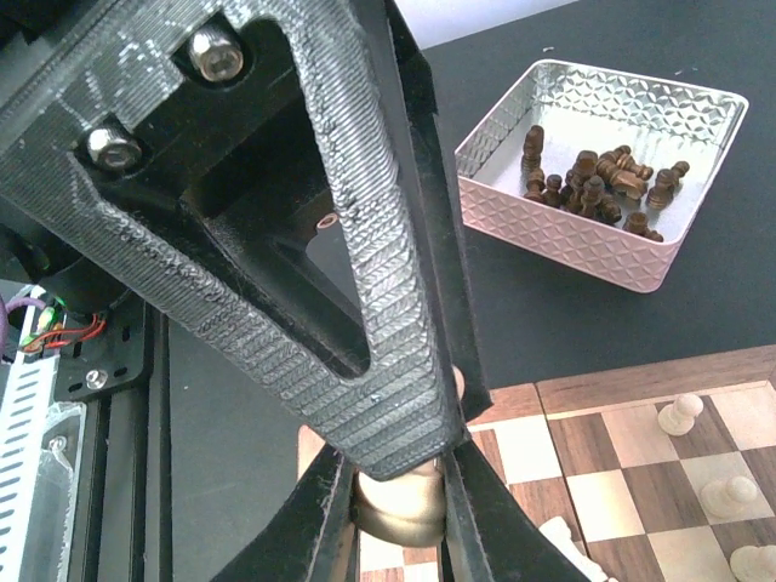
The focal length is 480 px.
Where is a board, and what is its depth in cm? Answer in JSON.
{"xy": [599, 466], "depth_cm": 24.5}
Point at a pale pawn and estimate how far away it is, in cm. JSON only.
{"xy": [747, 560], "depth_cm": 21.1}
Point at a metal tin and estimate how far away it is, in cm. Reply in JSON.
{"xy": [588, 108], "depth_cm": 43.6}
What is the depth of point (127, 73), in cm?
6.5
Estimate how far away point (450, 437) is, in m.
0.07
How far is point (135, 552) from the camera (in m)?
0.28
